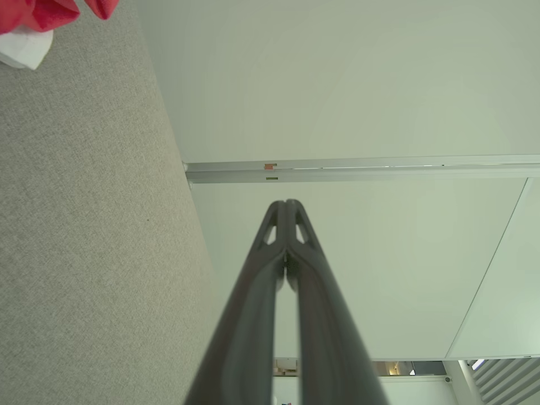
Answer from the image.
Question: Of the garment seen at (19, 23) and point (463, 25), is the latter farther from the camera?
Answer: yes

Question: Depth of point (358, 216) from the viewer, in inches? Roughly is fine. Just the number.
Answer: 34

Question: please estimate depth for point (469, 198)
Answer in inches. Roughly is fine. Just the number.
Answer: 31

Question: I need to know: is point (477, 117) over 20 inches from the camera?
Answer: yes

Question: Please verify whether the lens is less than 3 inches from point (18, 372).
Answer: no

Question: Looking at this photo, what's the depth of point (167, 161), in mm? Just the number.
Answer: 393

